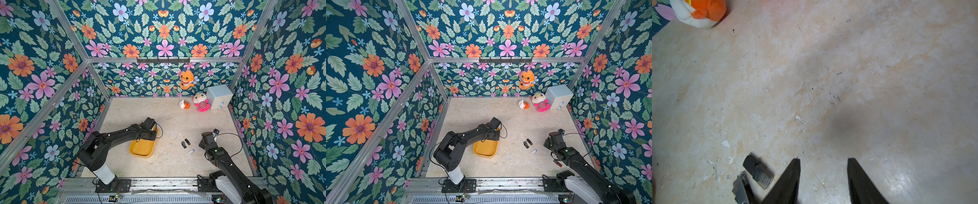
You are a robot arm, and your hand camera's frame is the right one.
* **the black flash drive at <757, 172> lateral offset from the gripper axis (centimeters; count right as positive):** -9.0
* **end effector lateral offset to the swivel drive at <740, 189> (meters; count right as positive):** -0.115
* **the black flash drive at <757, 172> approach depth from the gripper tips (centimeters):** 4.3
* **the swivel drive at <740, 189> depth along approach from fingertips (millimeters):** 32
